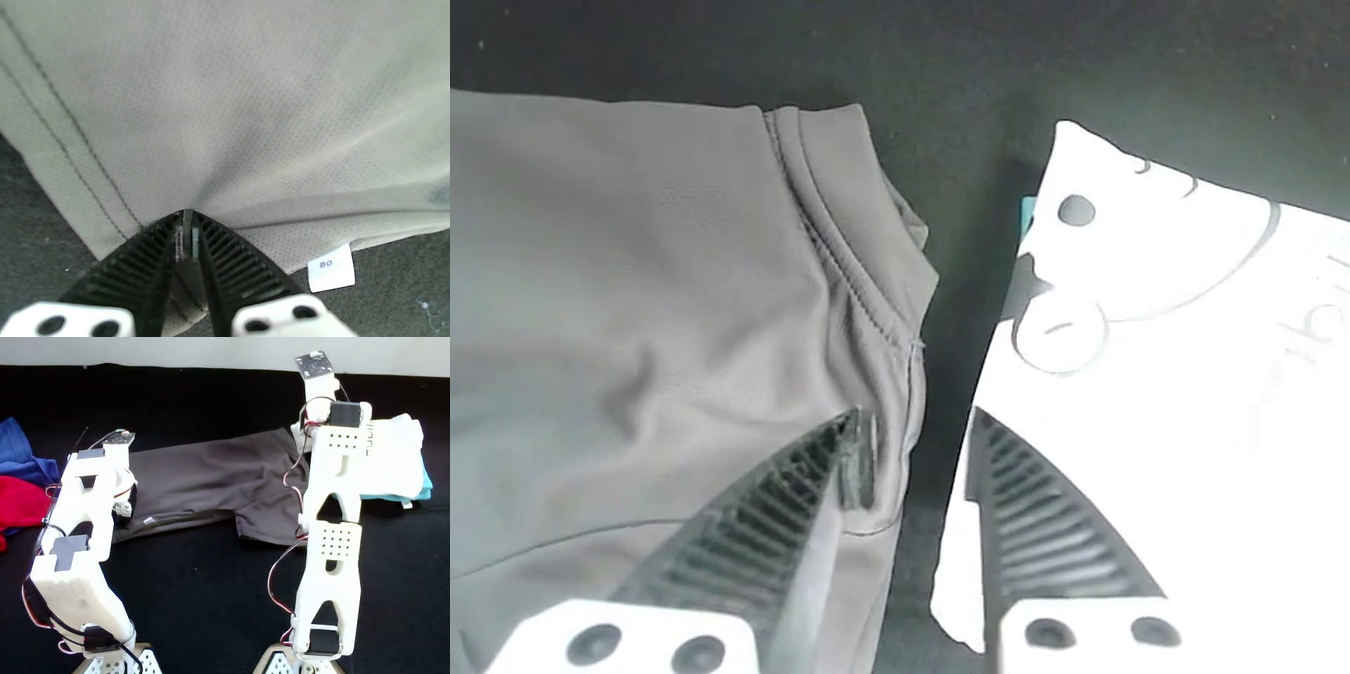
Q1. What's the depth of the point at <694, 225> in this frame (centimetres)? Just the number.
A1. 19.0

Q2. How far away does the point at <982, 71> sit from the point where this was shot (centimetres)? Just the number.
A2. 21.7

Q3. distance the point at <478, 73> and the folded white shirt seen at <1182, 365>
Answer in centimetres. Just the number.
A3. 24.6

